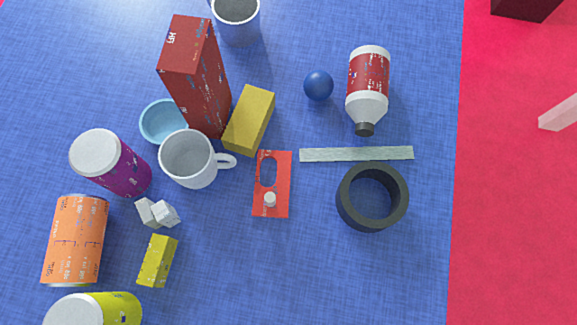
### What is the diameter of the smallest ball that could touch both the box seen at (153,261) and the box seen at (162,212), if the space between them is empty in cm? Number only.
1.5

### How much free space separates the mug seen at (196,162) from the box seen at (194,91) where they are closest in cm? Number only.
1.7

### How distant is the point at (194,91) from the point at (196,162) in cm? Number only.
15.6

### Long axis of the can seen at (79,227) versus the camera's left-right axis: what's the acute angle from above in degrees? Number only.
90

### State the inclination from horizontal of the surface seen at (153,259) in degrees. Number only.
0

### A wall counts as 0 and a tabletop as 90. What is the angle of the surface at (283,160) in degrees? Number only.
90

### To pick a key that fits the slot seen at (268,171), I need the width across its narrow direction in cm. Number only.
2.8

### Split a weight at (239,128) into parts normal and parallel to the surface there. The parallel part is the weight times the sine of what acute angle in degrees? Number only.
0

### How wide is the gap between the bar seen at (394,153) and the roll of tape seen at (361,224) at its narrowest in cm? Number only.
1.6

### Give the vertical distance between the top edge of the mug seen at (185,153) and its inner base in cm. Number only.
6.6

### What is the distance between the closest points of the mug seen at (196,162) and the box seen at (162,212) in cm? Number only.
3.2

